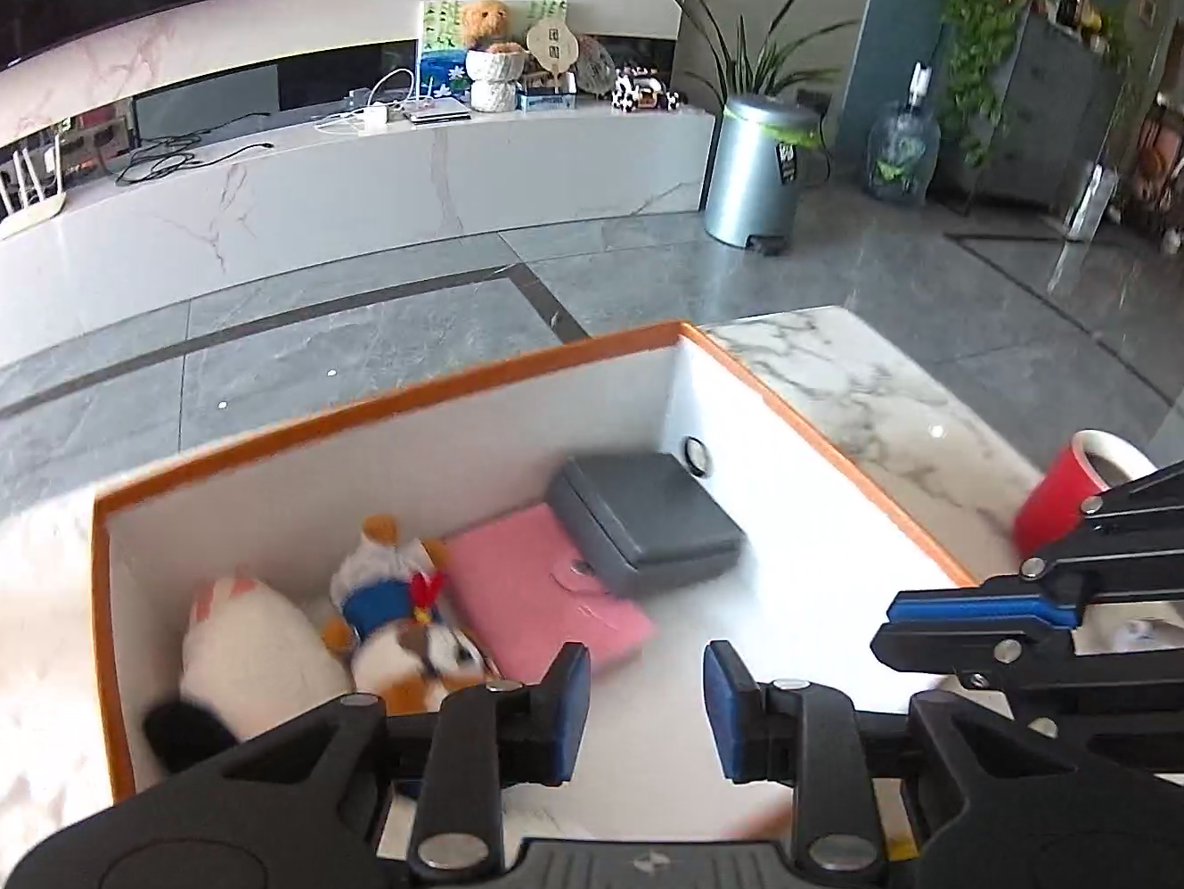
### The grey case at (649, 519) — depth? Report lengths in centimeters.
32.4 centimeters.

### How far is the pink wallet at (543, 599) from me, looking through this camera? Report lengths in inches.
12.3 inches.

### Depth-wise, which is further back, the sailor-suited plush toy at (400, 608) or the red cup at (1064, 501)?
The red cup.

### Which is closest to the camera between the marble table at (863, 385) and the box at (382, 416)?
The box.

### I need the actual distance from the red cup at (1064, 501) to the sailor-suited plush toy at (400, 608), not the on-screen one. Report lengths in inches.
15.1 inches.

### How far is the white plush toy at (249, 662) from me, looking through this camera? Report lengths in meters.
0.204 meters.

